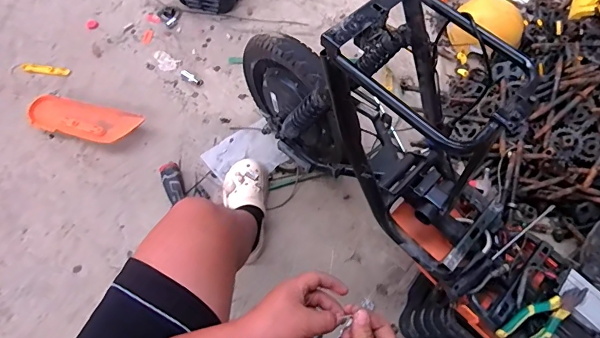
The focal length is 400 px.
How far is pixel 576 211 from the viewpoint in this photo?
3.873ft

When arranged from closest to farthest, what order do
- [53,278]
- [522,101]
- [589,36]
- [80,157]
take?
[522,101]
[53,278]
[80,157]
[589,36]

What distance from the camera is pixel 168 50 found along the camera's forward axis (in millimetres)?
1430

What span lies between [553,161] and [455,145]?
2.771 ft

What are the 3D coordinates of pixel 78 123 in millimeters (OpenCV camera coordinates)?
(-680, -140, 1261)

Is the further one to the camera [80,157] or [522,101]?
[80,157]

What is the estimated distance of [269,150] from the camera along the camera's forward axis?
1251 millimetres

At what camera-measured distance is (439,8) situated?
2.126 feet

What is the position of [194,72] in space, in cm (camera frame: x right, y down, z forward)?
(-36.5, -33.6, 139.5)

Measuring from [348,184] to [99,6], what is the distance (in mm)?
1151

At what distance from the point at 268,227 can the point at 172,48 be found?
754 millimetres

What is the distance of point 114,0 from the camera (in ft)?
5.032

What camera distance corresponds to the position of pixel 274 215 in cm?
117.4

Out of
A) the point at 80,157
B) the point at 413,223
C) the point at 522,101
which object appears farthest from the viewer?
the point at 80,157

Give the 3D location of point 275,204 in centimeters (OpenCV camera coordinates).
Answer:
(-6.9, 10.1, 118.6)

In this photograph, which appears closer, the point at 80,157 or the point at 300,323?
the point at 300,323

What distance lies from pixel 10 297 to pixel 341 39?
1.043 metres

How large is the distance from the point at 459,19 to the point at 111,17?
4.307 ft

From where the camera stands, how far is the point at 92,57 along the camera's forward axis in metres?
1.393

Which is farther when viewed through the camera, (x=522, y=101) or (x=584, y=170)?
(x=584, y=170)

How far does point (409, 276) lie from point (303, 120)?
0.576 metres

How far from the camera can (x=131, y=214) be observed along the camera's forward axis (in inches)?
45.44

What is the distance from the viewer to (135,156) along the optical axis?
123.8 cm
